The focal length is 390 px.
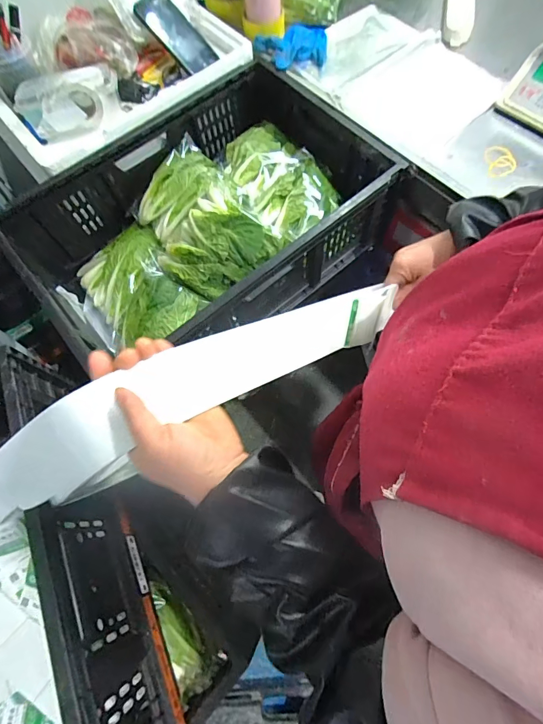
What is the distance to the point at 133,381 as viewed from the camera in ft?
1.046

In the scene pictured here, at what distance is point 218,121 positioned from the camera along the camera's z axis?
0.761m

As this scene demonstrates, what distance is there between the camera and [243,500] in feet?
0.948

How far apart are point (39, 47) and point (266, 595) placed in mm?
933

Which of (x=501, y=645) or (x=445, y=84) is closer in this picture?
(x=501, y=645)

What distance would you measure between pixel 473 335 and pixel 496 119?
2.111 ft

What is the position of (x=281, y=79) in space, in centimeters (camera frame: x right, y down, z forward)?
(1.9, -53.3, 70.7)

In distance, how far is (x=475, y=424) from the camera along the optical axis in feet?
0.665

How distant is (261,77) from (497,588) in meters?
0.842

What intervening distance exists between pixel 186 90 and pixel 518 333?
73.6 cm

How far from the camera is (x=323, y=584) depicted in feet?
0.921

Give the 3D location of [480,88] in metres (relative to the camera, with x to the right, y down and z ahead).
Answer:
(0.410, -0.537, 0.728)

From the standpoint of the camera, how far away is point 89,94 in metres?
0.643

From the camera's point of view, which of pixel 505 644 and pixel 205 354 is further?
pixel 205 354

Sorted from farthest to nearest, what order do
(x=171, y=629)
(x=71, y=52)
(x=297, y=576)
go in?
(x=71, y=52)
(x=171, y=629)
(x=297, y=576)

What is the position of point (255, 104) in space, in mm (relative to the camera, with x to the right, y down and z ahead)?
(-32, -516, 756)

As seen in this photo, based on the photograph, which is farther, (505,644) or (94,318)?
(94,318)

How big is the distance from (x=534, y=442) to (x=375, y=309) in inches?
11.15

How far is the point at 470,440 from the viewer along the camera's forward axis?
20.0 cm

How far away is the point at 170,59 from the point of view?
717 mm

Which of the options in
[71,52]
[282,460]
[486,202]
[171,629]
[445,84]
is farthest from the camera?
[445,84]

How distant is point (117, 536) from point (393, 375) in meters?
0.494

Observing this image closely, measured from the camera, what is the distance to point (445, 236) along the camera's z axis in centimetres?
46.8
